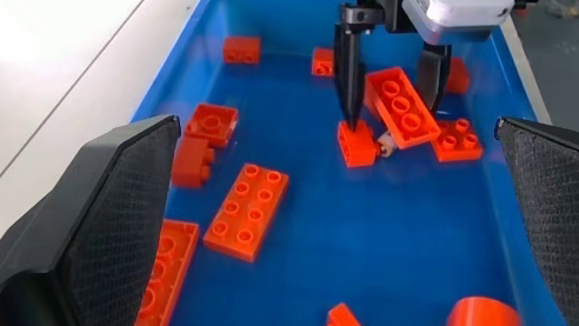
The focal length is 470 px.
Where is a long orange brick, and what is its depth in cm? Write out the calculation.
Location: (401, 106)
Edges: (381, 119), (419, 95)
Size in the image = sqrt((419 - 381)^2 + (119 - 95)^2) = 45 px
Physical size: about 3.1 cm
Distance = focal length * physical size / size in the image = 470 * 3.1 / 45 = 32.4 cm
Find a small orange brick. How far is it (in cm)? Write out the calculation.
Location: (359, 146)
Edges: (357, 126), (359, 166)
Size in the image = sqrt((359 - 357)^2 + (166 - 126)^2) = 40 px
Physical size: about 2.7 cm
Distance = focal length * physical size / size in the image = 470 * 2.7 / 40 = 31.7 cm
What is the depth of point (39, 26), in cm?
44.7
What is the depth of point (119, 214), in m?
0.07
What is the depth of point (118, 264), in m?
0.07
